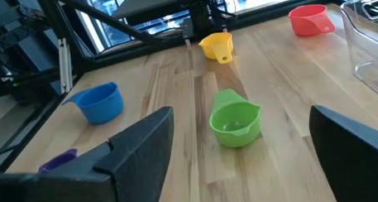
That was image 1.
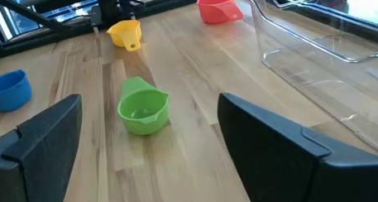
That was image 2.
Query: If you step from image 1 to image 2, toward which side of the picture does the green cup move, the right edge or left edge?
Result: Left edge
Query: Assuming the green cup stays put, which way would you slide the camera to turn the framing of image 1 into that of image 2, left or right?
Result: Right
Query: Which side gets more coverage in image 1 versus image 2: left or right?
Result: Left
